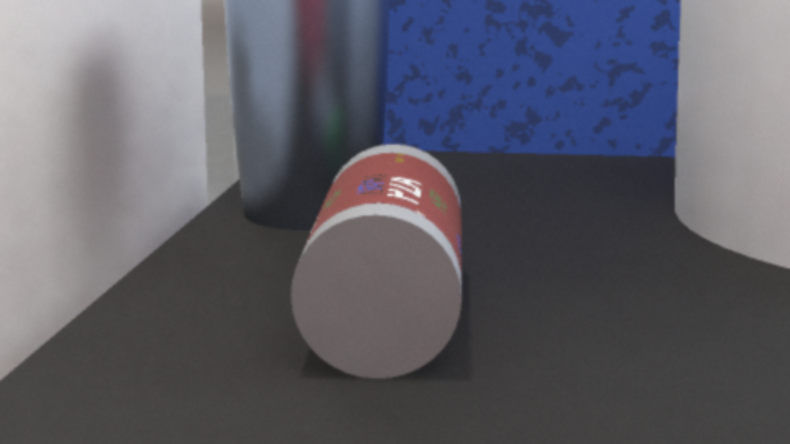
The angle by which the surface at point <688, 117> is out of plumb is 0 degrees.
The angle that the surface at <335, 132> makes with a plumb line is 4 degrees.
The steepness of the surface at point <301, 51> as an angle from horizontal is 88 degrees.
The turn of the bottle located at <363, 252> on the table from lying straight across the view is 87 degrees.
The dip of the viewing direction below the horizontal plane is 15 degrees.
